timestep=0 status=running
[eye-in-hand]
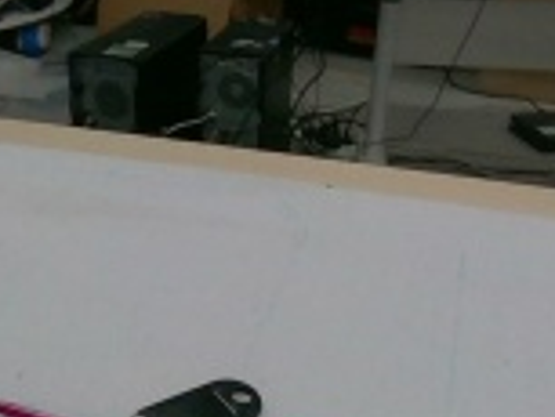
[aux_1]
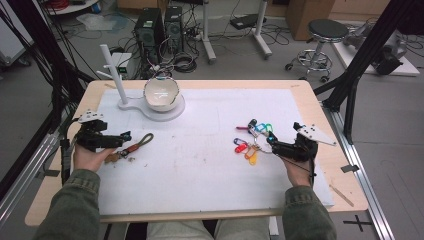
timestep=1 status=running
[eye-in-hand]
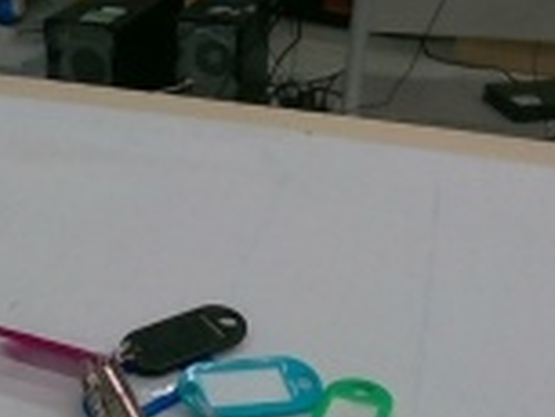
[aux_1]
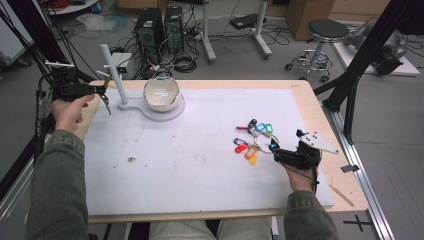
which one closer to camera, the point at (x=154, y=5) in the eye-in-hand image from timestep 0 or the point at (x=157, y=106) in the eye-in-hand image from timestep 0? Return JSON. {"result": "point at (x=157, y=106) in the eye-in-hand image from timestep 0"}
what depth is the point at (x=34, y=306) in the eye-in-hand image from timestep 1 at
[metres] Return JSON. {"result_m": 0.28}
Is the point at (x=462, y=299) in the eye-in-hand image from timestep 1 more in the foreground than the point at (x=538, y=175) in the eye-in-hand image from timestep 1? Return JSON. {"result": true}
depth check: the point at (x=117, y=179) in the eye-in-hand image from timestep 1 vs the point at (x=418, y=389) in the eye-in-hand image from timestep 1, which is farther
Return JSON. {"result": "point at (x=117, y=179) in the eye-in-hand image from timestep 1"}
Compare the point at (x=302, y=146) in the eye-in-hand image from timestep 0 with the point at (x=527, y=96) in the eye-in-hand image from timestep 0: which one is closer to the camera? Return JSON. {"result": "point at (x=302, y=146) in the eye-in-hand image from timestep 0"}
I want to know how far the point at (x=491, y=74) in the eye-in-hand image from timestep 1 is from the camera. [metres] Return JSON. {"result_m": 2.47}
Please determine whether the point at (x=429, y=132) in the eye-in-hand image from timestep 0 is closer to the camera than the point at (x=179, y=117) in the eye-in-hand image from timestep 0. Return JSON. {"result": false}
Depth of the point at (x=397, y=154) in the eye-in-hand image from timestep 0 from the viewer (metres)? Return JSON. {"result_m": 2.12}
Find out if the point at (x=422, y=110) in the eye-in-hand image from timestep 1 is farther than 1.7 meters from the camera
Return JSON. {"result": true}
